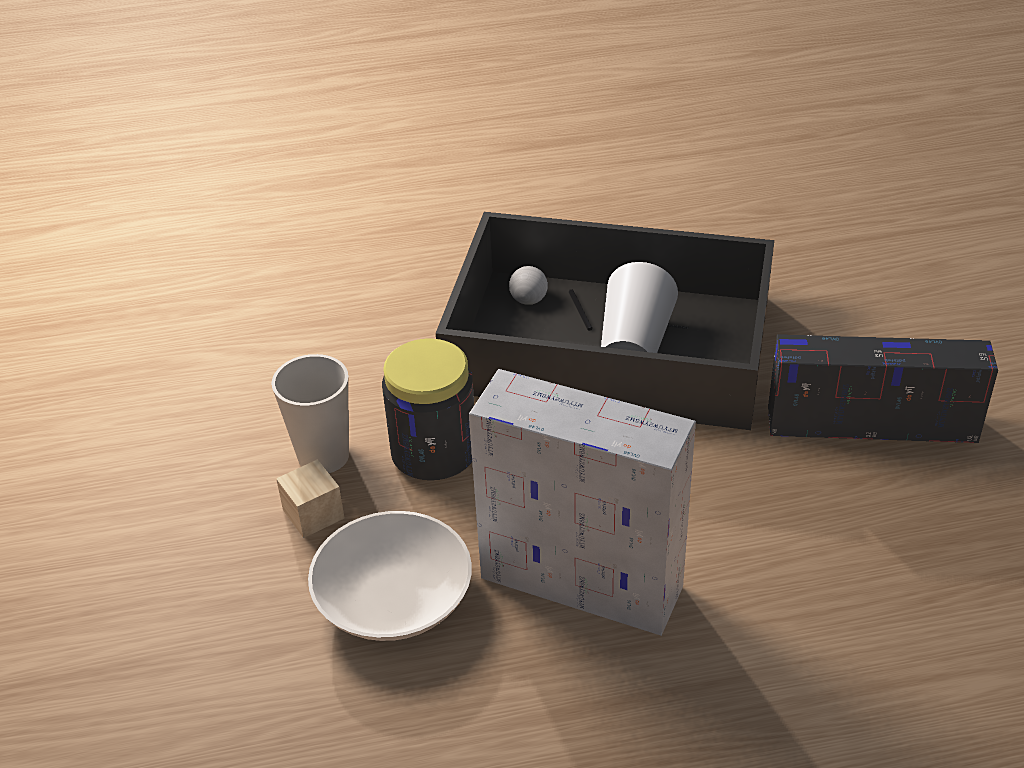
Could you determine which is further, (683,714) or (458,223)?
(458,223)

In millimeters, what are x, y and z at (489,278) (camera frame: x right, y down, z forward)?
(-24, -112, 1469)

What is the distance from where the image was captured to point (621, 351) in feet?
4.16

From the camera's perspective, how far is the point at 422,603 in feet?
3.76

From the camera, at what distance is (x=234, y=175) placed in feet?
5.38

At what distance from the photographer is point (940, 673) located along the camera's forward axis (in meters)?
1.08

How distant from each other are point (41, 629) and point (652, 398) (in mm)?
574

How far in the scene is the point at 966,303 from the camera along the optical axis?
4.653 feet

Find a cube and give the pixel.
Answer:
(310, 498)

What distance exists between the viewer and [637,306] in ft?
4.35

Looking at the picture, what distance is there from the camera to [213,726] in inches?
42.09

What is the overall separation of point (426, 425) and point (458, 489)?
7.9 centimetres

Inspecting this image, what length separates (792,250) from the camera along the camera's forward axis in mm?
1495

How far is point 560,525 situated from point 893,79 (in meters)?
0.95

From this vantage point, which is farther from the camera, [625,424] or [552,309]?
[552,309]

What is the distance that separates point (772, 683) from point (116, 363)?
726mm

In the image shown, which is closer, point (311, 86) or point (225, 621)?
point (225, 621)

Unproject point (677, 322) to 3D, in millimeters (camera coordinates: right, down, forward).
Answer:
(169, -63, 1407)
